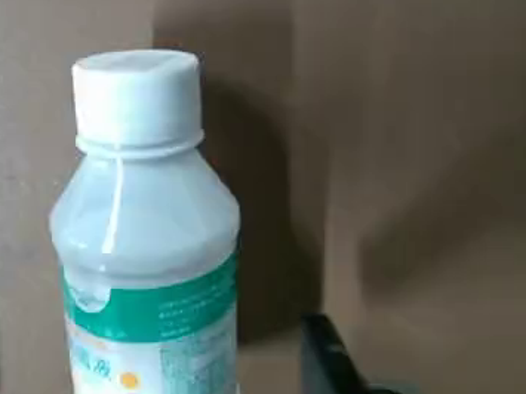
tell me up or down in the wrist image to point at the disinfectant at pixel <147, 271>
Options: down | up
up
